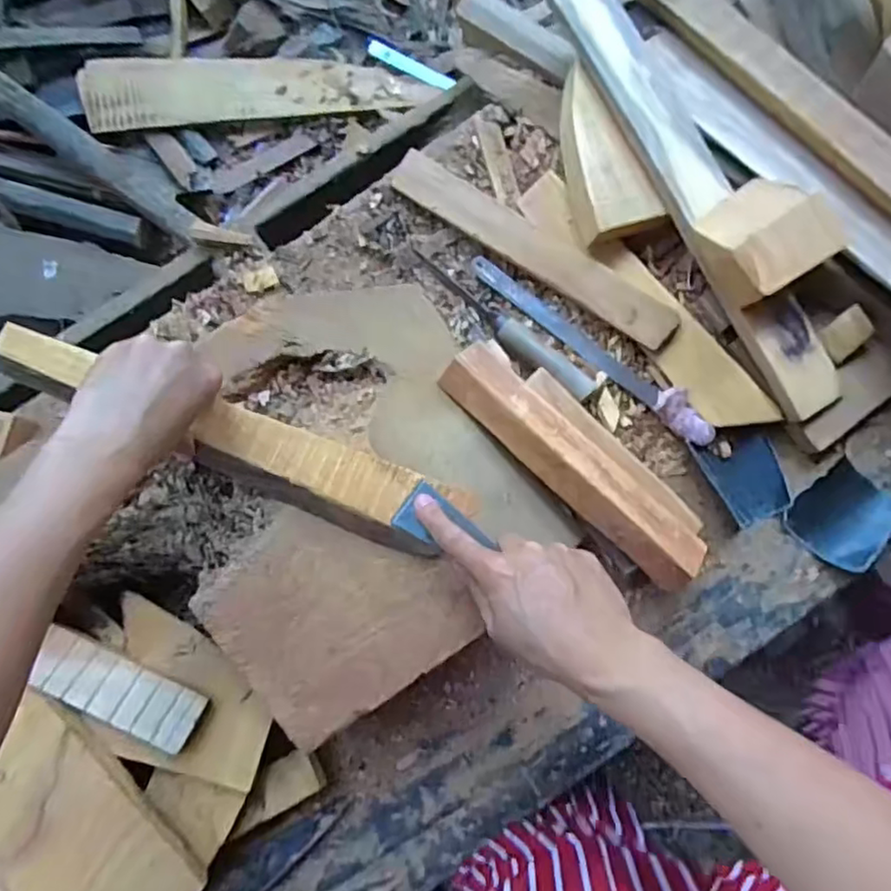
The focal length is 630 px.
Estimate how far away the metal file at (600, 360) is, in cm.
65.5
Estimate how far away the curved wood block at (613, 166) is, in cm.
64.3
